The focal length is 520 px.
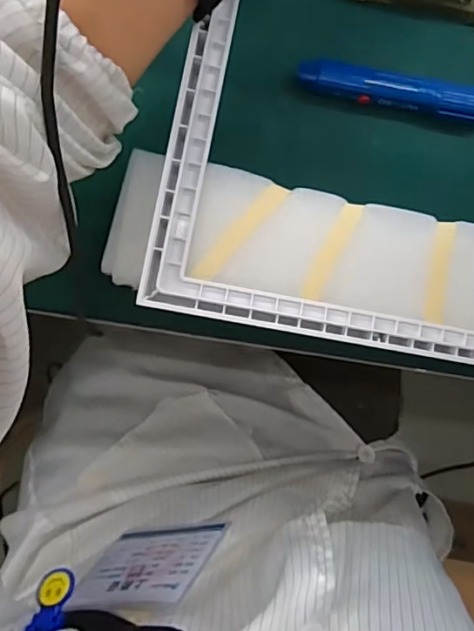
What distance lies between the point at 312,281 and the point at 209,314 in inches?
2.71

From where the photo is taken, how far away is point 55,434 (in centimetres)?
52.3

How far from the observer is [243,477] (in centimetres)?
46.7

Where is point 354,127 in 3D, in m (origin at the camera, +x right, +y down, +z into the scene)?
(0.085, -0.134, 0.354)

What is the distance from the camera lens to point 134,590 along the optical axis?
0.330 m

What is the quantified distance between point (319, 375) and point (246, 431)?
0.337 feet

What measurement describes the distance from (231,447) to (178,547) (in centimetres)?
16.0

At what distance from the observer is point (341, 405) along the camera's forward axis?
544mm

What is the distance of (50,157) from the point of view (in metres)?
0.236

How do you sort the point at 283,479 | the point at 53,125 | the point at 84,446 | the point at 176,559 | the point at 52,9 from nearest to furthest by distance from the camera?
the point at 52,9
the point at 53,125
the point at 176,559
the point at 283,479
the point at 84,446

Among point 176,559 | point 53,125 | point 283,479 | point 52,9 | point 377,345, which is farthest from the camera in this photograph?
point 283,479

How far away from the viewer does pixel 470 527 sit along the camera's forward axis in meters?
1.007

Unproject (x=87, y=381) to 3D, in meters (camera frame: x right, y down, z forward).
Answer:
(-0.141, 0.063, 0.533)

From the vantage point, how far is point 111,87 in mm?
242

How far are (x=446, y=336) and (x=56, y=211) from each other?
233mm

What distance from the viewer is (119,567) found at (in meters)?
0.360

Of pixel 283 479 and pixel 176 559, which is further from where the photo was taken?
pixel 283 479

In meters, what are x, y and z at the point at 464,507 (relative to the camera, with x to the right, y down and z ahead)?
(0.480, 0.400, 1.060)

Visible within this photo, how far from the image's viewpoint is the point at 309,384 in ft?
1.832

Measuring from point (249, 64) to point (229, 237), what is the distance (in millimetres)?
126

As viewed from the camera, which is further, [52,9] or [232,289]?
[232,289]

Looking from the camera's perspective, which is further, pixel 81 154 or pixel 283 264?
pixel 283 264

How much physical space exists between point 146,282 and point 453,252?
18.9cm
